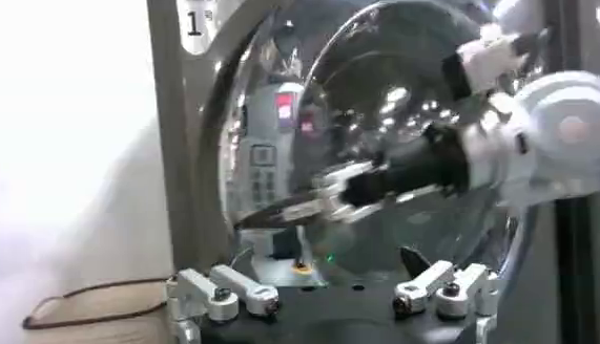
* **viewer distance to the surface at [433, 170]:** 297 millimeters.
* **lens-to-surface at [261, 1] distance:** 476 millimeters.
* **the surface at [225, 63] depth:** 474 millimeters.
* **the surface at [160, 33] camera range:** 473 millimeters.
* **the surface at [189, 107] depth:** 477 millimeters.
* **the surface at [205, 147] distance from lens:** 477 millimeters.
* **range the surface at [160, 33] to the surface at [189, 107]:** 107 millimeters.
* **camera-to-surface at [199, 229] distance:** 480 millimeters.
